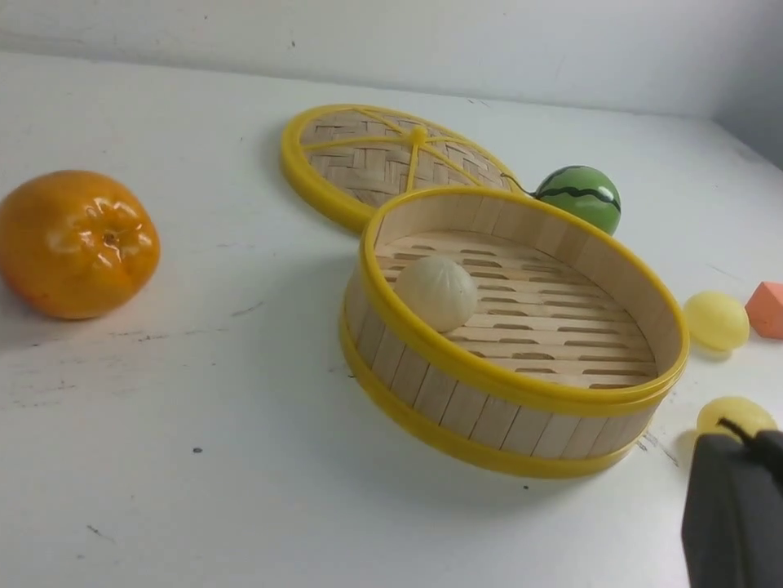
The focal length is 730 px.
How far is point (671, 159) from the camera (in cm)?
97.9
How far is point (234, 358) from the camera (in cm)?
42.6
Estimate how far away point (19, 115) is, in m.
0.559
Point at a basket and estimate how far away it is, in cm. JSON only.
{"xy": [528, 390], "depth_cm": 38.6}
